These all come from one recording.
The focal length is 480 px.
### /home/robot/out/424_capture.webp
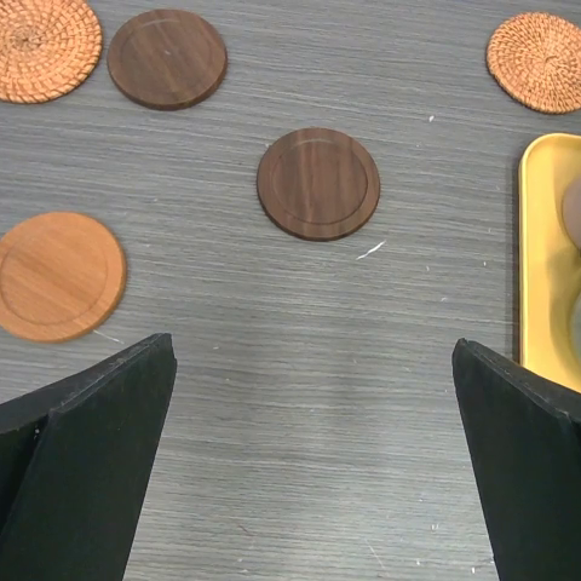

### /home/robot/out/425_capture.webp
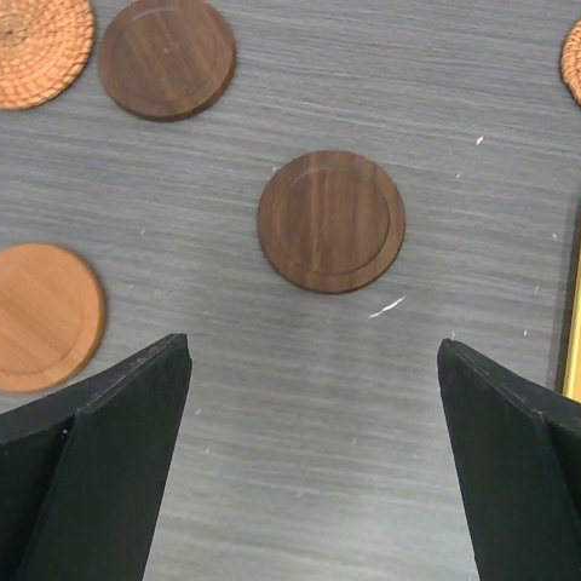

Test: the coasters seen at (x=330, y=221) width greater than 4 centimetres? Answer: Yes.
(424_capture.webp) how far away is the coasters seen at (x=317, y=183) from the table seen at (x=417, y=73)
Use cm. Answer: 13.4 centimetres.
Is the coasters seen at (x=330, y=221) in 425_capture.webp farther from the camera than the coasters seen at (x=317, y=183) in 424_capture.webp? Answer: No.
